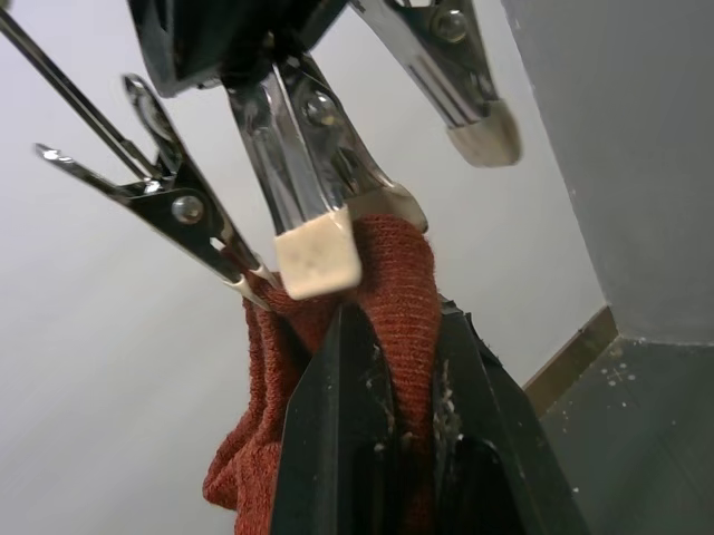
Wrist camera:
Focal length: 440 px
Please give distance of the spot at (271, 305) from the spot at (435, 79). (in centimeters)
6.2 cm
Checking: how far is the spot at (271, 305) from my camera right now in centimeters?
10.0 cm
what is distance of the spot at (482, 118) to the camera
(in centimeters)
10.4 cm
How far is the spot at (435, 79) from me, looking through this camera in centimeters?
9.6 cm
From where this photo was taken, how far away is the spot at (52, 67) in centimeters?
10.1 cm
I'm wondering how far the spot at (324, 97) is from the spot at (482, 118). (in centimeters)
4.0 cm
Give the depth of the spot at (324, 97) relative to the camera. (in centimeters)
8.8 cm
Find the distance between the spot at (52, 67) and the spot at (443, 68). (in centimeters)
8.9 cm
